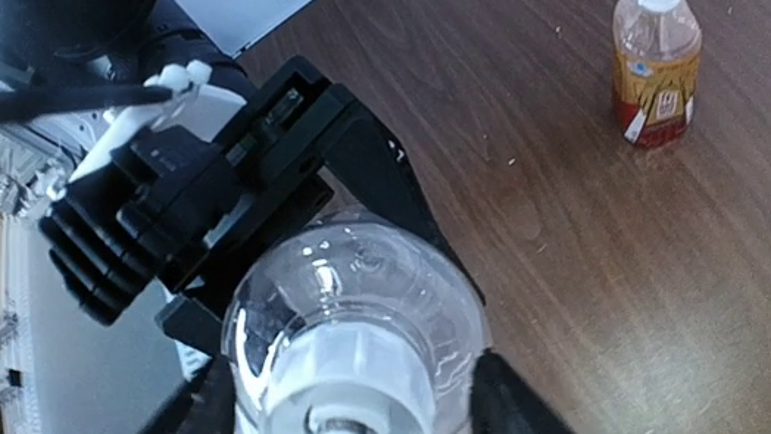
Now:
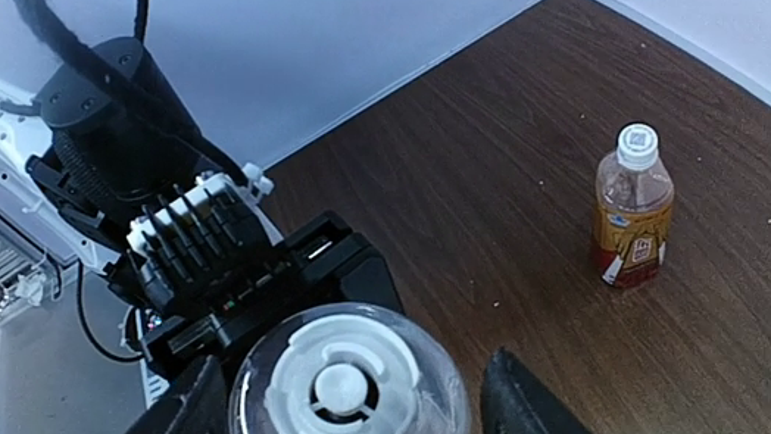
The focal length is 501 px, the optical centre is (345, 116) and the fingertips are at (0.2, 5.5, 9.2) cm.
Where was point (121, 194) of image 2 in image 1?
[60, 50]
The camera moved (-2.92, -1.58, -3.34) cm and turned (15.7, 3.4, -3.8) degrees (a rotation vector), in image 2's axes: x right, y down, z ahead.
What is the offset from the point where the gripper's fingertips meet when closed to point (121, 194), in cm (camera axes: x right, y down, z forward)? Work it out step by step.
In image 1: (60, 50)
Lens distortion: too large to triangulate
Depth ≈ 20.7 cm
Right of the camera ≈ -10.0 cm
Down from the camera ≈ 3.5 cm
From the fingertips = (right, down, depth) - fingertips = (-10.0, 3.5, 20.7) - (0.2, 5.5, 9.2) = (-10.2, -2.0, 11.5) cm
Between the fingers? no
